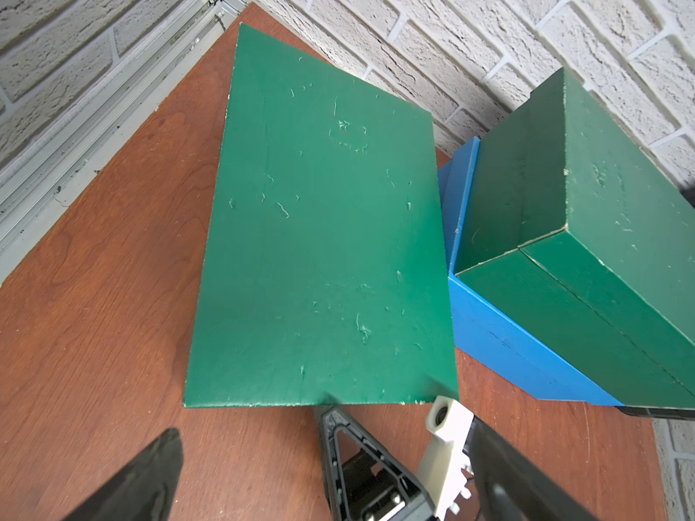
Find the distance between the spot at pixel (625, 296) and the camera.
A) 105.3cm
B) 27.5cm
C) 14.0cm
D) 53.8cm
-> B
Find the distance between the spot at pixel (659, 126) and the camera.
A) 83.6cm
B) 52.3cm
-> B
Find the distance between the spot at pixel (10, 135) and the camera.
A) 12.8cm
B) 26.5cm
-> B
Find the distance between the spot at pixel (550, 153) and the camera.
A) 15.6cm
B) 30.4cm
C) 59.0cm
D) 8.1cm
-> B
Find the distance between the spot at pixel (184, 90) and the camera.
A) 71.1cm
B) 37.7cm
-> B
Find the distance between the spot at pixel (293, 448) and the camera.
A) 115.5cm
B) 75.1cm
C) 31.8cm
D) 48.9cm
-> C
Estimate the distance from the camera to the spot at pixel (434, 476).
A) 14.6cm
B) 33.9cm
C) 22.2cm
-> C
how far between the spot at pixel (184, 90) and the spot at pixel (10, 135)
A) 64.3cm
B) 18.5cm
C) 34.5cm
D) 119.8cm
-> B
